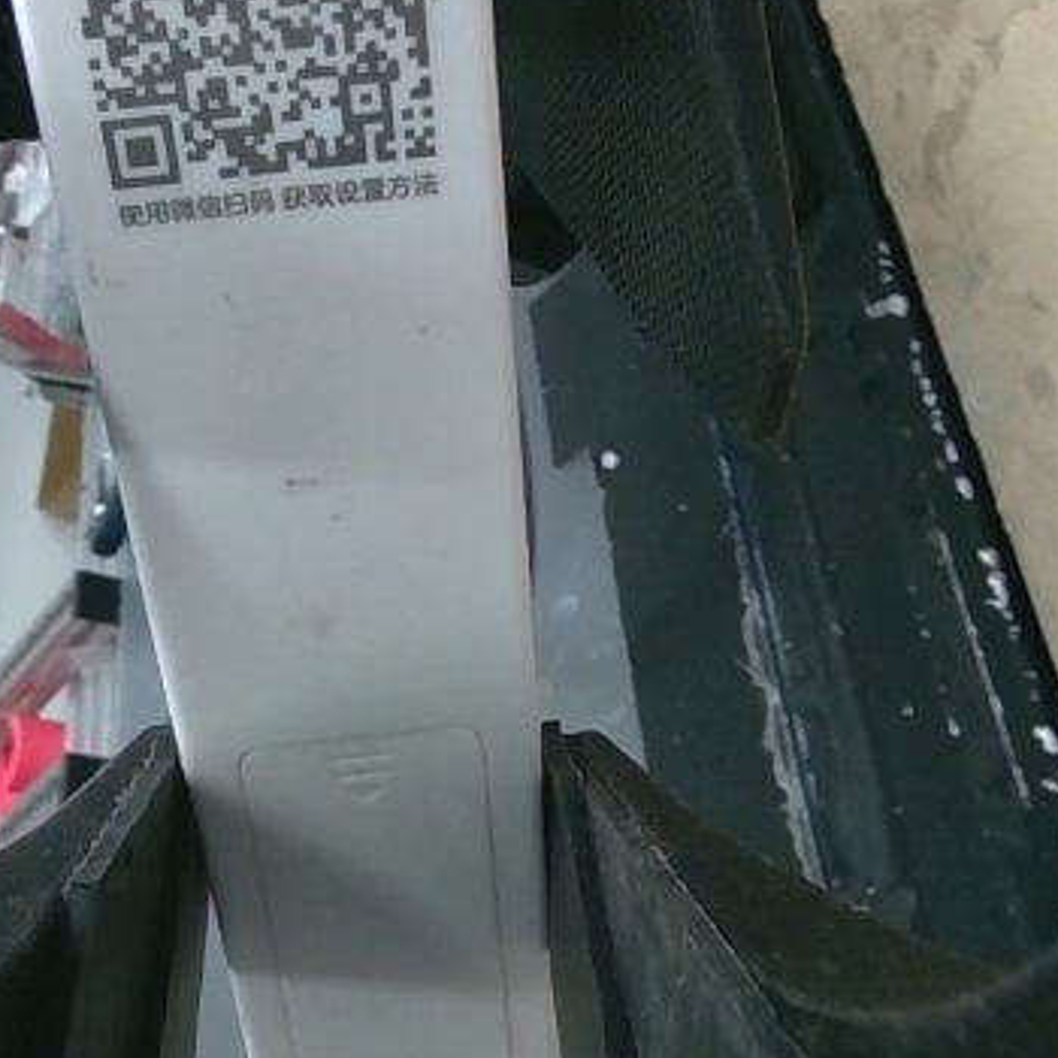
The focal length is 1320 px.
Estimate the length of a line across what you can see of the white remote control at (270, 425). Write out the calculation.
Actual size ≈ 3.3 cm
Edge pixels: (113, 437), (514, 408)
Size in pixels = sqrt((514 - 113)^2 + (437 - 408)^2) = 402 px
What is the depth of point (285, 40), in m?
0.10
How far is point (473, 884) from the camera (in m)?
0.13
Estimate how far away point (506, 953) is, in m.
0.14
